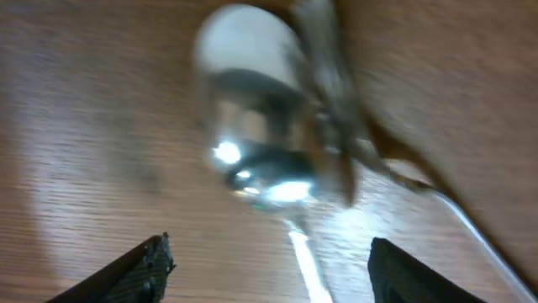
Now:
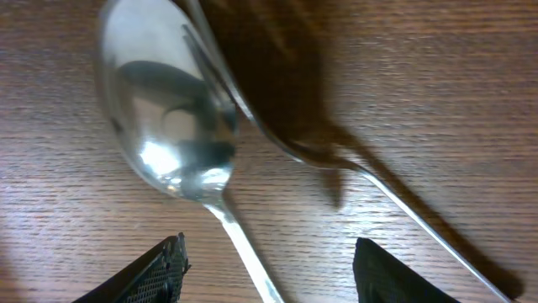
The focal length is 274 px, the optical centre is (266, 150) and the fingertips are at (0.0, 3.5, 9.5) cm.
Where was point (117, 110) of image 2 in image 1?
[204, 111]
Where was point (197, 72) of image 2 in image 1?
[290, 82]
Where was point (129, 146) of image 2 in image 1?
[209, 143]
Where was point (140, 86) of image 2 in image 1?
[230, 91]
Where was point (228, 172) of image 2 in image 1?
[308, 185]
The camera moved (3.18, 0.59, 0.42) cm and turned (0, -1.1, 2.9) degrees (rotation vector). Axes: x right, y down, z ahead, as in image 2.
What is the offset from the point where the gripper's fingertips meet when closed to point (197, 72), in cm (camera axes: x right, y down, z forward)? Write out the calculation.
In image 1: (290, 82)
Lens distortion: small
Corrected for the turn = (290, 82) rotated by (0, 1.1, -2.9) degrees = (292, 81)
Shift in x = 292 - 197 = 95 px
Pixels from centre = 292 - 266 = 26 px
Depth = (focal length × move right - pixels from centre × move ahead) / shift = (274 × 3.18 - 26 × 0.42) / 95 = (871.32 - 10.92) / 95 = 860.4 / 95 = 9.1 cm
Right of the camera = (x - centre x) × depth / focal length = (197 - 266) × 9.1 / 274 = -2.3 cm
Down from the camera = (y - centre y) × depth / focal length = (72 - 150) × 9.1 / 274 = -2.6 cm
Offset = (right, down, depth) - fingertips = (-2.3, -2.6, 9.1) - (0.0, 3.5, 9.5) = (-2.3, -6.1, -0.4) cm
Is that point where the fingertips would close? no
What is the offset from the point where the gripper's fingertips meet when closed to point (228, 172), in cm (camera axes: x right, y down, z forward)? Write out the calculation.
In image 1: (308, 185)
Lens distortion: small
Corrected for the turn = (308, 185) rotated by (0, 1.1, -2.9) degrees = (315, 183)
Shift in x = 315 - 228 = 87 px
Pixels from centre = 315 - 266 = 49 px
Depth = (focal length × move right - pixels from centre × move ahead) / shift = (274 × 3.18 - 49 × 0.42) / 87 = (871.32 - 20.58) / 87 = 850.74 / 87 = 9.8 cm
Right of the camera = (x - centre x) × depth / focal length = (228 - 266) × 9.8 / 274 = -1.4 cm
Down from the camera = (y - centre y) × depth / focal length = (172 - 150) × 9.8 / 274 = 0.8 cm
Offset = (right, down, depth) - fingertips = (-1.4, 0.8, 9.8) - (0.0, 3.5, 9.5) = (-1.4, -2.7, 0.3) cm
Is that point where the fingertips would close? no
